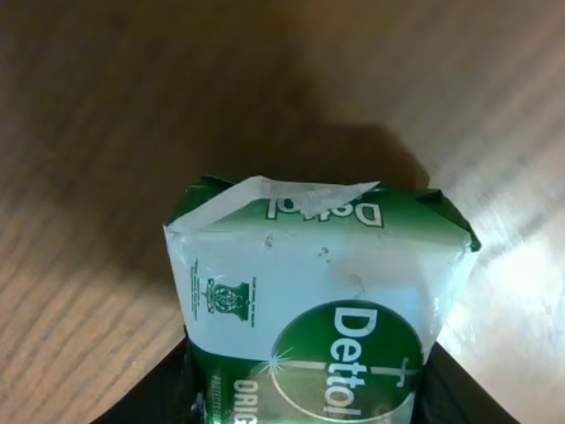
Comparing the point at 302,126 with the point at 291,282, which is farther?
the point at 302,126

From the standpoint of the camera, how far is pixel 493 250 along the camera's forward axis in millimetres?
97

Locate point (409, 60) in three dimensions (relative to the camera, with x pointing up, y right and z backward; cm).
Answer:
(3.1, 2.6, -8.2)

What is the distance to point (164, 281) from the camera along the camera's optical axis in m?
0.107

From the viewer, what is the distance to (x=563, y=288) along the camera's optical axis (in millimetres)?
100

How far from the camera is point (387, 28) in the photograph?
0.261 ft

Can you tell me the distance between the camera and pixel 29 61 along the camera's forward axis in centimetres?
8.8

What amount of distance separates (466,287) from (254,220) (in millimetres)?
65

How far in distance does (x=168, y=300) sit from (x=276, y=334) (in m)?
0.049

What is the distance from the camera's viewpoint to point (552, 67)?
0.080m

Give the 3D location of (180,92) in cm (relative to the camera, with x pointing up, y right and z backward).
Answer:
(2.5, -2.1, -8.8)

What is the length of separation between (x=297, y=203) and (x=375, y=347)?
2.8 cm

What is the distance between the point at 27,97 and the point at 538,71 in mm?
107

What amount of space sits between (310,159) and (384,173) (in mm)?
17

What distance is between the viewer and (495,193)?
0.091 m

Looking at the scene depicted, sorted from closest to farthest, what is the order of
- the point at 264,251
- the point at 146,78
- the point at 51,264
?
the point at 264,251 → the point at 146,78 → the point at 51,264

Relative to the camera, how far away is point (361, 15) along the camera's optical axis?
0.079 meters

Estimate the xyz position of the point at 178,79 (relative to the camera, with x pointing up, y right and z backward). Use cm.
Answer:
(2.7, -2.1, -8.7)

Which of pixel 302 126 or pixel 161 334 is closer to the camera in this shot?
pixel 302 126

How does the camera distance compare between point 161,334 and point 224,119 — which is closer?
point 224,119

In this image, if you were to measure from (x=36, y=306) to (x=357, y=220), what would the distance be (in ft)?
0.307

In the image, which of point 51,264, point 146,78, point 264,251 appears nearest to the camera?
point 264,251

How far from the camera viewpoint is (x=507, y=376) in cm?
11.3
